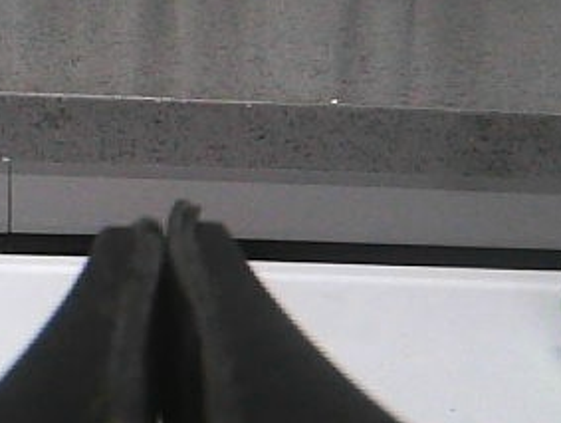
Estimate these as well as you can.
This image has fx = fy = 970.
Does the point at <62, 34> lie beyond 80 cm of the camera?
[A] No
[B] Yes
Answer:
A
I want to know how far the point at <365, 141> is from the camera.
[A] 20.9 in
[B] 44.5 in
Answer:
A
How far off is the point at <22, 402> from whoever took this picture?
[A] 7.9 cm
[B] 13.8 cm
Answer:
A
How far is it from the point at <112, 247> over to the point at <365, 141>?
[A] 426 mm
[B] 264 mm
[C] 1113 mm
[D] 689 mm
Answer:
A
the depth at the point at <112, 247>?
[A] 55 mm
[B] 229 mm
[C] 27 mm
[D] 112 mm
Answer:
D
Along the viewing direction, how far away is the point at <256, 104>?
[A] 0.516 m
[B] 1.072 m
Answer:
A
